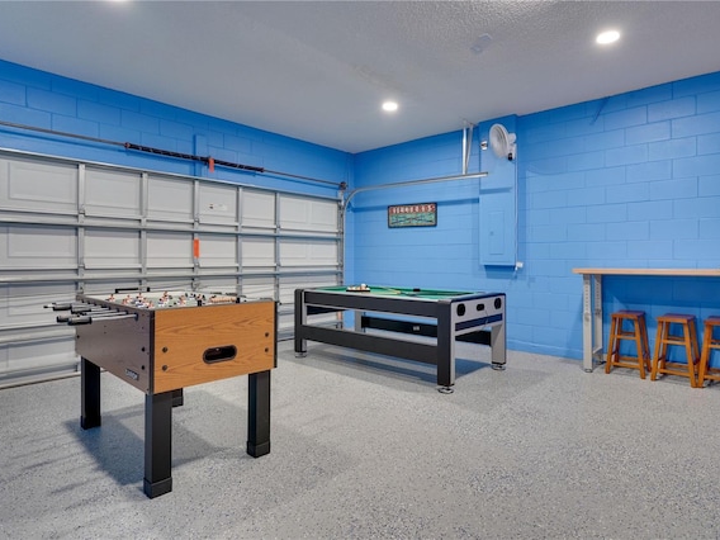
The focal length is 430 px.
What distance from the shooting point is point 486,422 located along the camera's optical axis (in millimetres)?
2869

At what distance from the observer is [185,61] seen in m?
3.79

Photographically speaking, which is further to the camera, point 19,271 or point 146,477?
point 19,271

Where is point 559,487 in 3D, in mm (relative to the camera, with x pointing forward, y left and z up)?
(2052, -958, -1044)

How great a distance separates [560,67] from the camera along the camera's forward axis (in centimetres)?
392

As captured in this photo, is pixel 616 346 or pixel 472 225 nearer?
pixel 616 346

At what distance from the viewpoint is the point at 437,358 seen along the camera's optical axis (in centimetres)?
359

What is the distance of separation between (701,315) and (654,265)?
0.59m

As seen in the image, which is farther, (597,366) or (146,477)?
(597,366)

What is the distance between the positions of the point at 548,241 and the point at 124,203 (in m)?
4.71

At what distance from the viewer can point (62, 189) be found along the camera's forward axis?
158 inches

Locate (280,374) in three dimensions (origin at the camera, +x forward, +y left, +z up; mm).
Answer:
(4048, 757, -997)

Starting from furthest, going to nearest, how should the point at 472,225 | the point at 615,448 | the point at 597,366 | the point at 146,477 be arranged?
1. the point at 472,225
2. the point at 597,366
3. the point at 615,448
4. the point at 146,477

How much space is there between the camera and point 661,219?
167 inches

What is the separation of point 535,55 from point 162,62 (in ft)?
10.8

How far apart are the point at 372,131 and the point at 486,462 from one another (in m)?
4.67

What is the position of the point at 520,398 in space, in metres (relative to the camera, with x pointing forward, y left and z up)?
(3.38, -1.27, -1.02)

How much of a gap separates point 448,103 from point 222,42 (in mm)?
2529

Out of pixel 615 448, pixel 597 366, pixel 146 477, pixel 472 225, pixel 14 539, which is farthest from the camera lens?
pixel 472 225

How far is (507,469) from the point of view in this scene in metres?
2.23

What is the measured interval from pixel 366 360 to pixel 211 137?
10.7ft

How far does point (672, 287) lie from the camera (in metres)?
4.18

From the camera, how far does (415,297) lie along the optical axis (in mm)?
3895
